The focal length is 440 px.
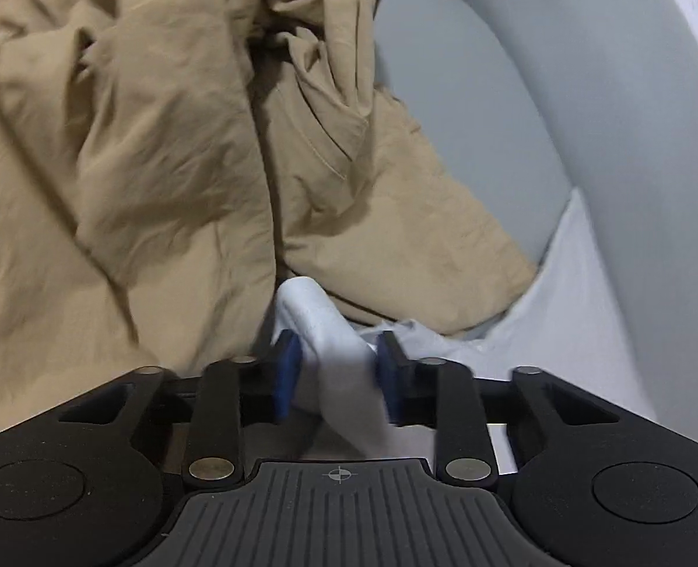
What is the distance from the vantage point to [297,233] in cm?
19.5

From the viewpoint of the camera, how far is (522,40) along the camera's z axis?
1.637ft

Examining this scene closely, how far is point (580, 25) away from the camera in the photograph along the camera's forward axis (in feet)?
1.498

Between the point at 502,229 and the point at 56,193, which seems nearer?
the point at 56,193

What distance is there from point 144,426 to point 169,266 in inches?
3.16

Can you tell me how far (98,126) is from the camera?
0.387 feet

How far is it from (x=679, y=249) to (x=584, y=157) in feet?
0.631

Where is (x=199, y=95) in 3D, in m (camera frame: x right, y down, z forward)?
(-0.046, -0.057, 0.120)

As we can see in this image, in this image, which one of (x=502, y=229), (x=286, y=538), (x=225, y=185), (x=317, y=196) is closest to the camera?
(x=286, y=538)

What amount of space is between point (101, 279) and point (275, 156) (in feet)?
0.279

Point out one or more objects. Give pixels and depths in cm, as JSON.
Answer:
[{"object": "crumpled tan garment", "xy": [102, 110], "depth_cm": 11.6}]

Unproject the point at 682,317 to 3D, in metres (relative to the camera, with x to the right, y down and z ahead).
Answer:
(0.485, 0.060, 0.504)

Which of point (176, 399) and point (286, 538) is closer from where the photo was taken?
point (286, 538)

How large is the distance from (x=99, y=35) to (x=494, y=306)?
11.79 inches

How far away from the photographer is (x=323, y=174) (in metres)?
0.183

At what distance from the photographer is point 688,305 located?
0.496m

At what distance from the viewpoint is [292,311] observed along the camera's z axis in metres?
0.164

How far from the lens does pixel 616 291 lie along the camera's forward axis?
543mm
